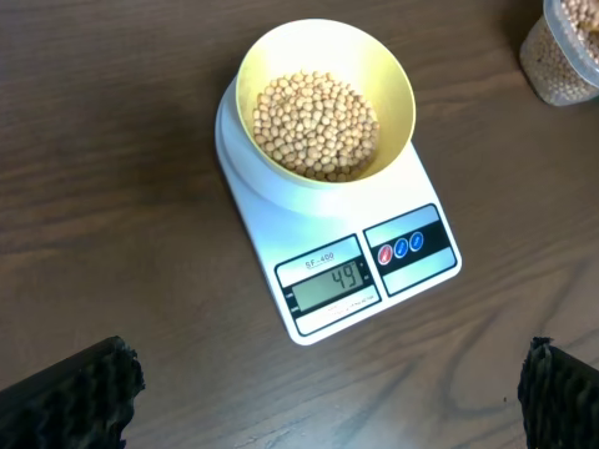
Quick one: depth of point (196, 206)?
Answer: 12.5 in
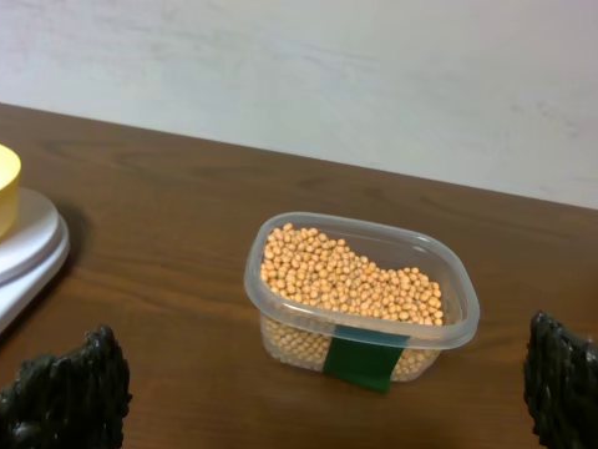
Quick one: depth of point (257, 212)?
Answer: 18.1 in
